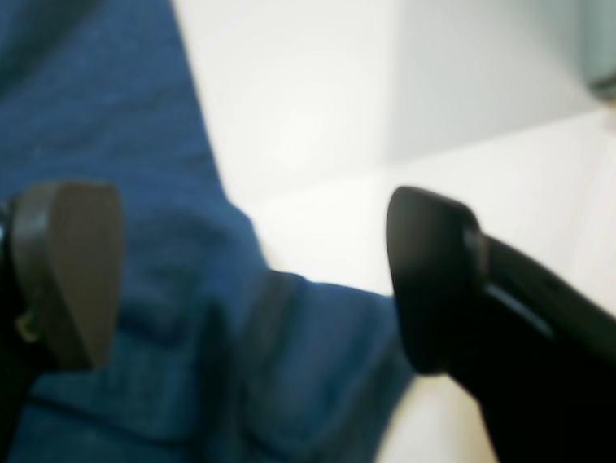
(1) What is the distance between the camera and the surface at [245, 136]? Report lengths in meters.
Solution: 0.205 m.
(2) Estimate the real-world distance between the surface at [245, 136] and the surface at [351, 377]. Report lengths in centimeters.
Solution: 11.7 cm.
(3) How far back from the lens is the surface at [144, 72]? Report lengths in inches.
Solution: 7.7 in.
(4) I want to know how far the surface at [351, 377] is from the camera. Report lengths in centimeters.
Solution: 19.1 cm.
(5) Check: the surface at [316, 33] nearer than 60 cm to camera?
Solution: Yes.
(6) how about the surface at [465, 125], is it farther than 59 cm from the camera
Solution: No.
